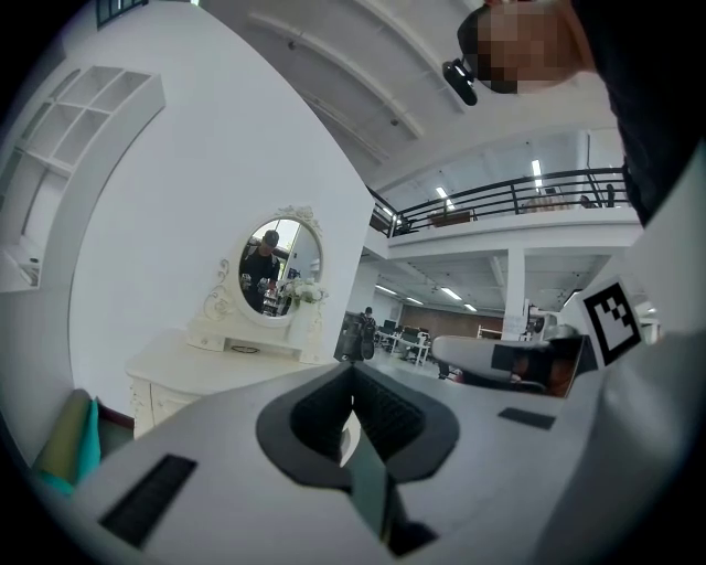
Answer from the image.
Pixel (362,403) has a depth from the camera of 0.3 ft.
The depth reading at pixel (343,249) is 3.6 ft.
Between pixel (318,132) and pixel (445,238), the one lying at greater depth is pixel (445,238).
